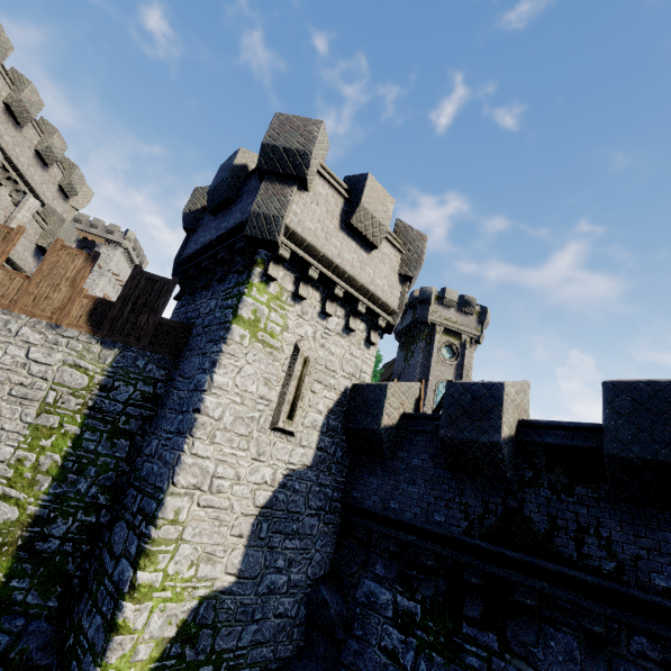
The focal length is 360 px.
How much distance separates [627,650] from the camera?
5508 mm

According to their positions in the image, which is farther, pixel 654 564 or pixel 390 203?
pixel 390 203

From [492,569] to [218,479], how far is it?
18.6ft

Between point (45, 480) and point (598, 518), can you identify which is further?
point (45, 480)

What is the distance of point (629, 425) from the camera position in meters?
5.61

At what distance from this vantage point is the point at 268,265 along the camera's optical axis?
351 inches

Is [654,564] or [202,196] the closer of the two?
[654,564]

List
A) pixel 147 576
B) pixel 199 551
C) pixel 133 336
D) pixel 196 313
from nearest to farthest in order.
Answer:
pixel 147 576
pixel 199 551
pixel 133 336
pixel 196 313

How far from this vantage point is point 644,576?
5352 millimetres

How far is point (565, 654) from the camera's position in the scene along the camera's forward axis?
596 centimetres

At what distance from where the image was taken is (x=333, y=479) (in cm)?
979

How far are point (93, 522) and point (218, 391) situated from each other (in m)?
4.15

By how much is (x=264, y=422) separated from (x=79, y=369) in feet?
15.8

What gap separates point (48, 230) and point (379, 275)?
667 inches

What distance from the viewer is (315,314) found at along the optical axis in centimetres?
993

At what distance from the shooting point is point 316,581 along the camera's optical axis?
9.05 metres

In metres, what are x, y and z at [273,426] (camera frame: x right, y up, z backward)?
(-1.45, -2.14, -8.58)

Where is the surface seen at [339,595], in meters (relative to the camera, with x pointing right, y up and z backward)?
(0.13, -6.42, -8.99)

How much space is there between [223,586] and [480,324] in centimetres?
3380

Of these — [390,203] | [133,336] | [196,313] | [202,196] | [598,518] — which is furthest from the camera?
[202,196]

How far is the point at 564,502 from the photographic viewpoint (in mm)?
6397

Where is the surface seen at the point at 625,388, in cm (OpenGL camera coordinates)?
(481, -87, -585)

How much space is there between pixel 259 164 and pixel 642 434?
9620mm
